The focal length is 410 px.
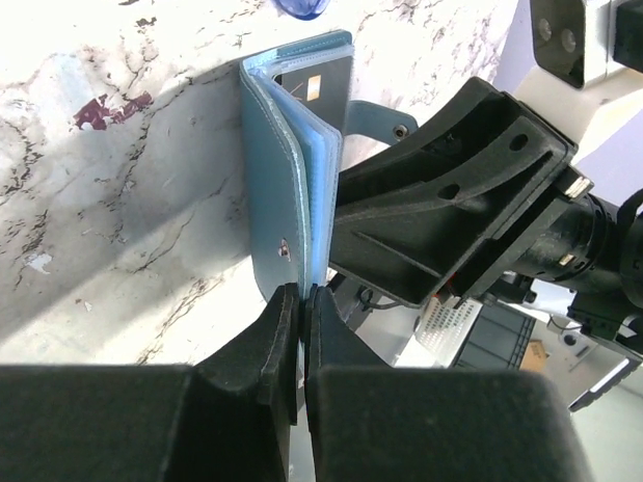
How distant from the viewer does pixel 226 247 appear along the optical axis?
200 mm

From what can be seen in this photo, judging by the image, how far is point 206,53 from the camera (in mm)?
141

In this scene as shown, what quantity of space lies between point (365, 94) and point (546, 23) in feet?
0.36

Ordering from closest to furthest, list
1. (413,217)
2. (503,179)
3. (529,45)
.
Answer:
(503,179), (413,217), (529,45)

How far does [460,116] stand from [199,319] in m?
0.16

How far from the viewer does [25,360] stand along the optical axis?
13.0 cm

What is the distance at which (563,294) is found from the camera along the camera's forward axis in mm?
403

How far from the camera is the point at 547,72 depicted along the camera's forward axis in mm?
183

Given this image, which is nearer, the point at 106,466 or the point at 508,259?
the point at 106,466

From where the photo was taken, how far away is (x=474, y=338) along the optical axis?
270.4 cm

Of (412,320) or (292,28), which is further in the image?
(412,320)

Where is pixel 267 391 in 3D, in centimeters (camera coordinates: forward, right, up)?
(6.2, -0.8, -2.3)

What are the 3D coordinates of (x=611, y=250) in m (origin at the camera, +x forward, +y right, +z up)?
(0.214, 0.155, -0.005)

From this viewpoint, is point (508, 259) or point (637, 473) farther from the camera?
point (637, 473)

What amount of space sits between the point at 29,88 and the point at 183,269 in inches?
3.69

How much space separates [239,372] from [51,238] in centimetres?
8.5

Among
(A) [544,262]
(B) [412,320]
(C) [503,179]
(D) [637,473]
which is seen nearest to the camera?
(C) [503,179]

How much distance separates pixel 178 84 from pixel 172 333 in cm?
11.2

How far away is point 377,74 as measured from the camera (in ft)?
0.86

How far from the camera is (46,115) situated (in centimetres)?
10.6

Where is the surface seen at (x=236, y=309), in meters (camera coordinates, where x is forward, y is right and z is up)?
(0.232, -0.049, -0.039)

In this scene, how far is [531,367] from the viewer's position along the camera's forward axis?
280.0 cm
